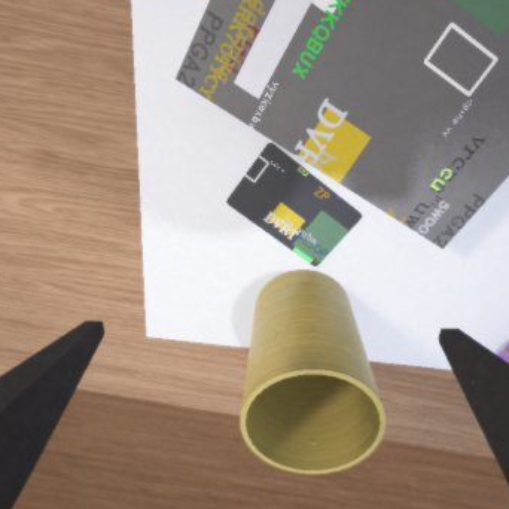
How far forward must the end effector still travel before its fingertips draw even with the mug at (310, 404)? (Unit: metres) 0.099 m
On which side, left or right, of the fingers is the mug at (310, 404)? right
What's the end-effector-frame vertical offset between the gripper's line and the point at (413, 392)? (Unit: metres) down: 0.180 m
The card — how far ahead of the fingertips along the approach axis? (Unit: metres) 0.161 m
